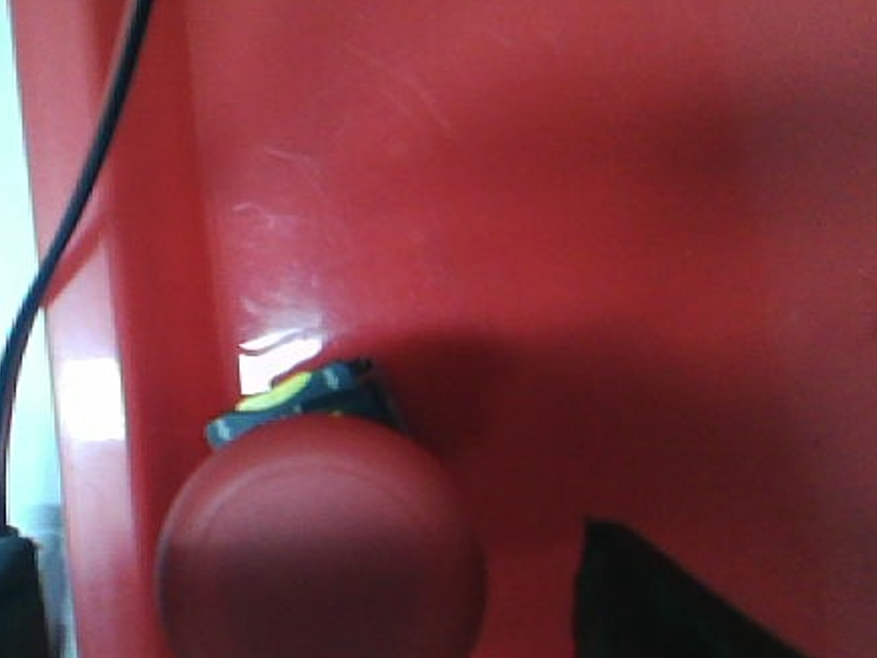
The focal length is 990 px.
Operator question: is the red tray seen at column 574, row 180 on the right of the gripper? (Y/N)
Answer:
Y
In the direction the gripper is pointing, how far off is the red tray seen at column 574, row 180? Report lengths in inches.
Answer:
3.3 inches
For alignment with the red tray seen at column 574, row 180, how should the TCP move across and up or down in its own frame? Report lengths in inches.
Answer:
right 1.8 inches, up 1.3 inches
